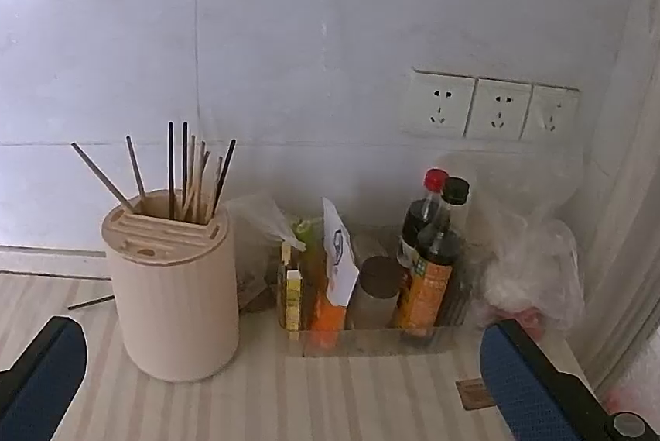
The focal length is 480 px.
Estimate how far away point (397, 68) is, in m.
0.559
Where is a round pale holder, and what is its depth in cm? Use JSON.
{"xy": [171, 272], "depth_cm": 46.6}
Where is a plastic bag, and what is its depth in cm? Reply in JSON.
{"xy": [261, 226], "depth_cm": 59.2}
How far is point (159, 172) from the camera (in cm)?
62.0
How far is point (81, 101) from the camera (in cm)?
56.2
